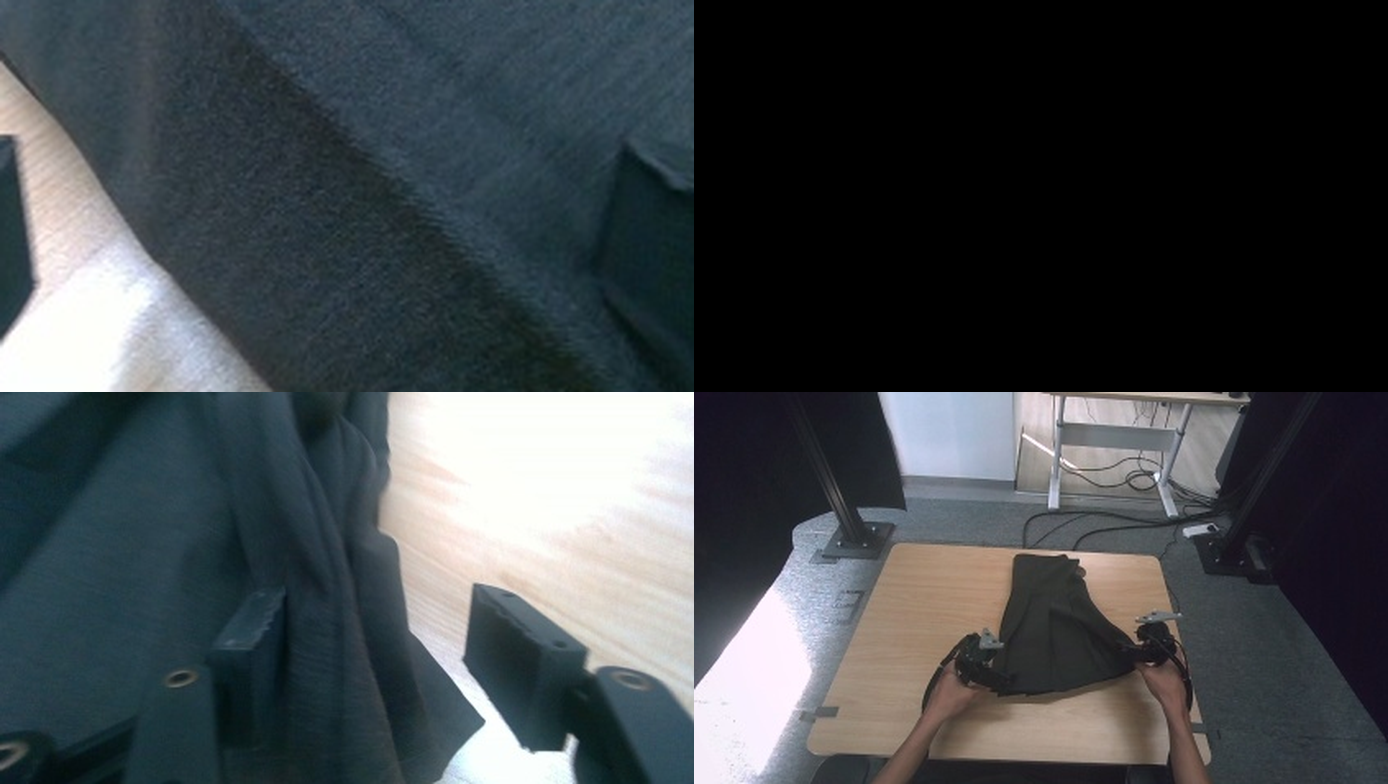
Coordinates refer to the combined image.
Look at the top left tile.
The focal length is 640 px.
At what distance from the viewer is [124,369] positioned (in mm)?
128

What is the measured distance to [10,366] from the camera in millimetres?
126

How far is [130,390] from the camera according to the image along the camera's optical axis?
0.127 metres

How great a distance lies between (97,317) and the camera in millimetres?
132

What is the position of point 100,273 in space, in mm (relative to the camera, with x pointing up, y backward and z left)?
(-17, -135, 54)

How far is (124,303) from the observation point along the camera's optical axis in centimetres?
13.3

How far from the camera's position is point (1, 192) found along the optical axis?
0.081 meters

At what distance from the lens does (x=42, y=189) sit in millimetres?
141

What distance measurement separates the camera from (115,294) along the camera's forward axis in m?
0.134
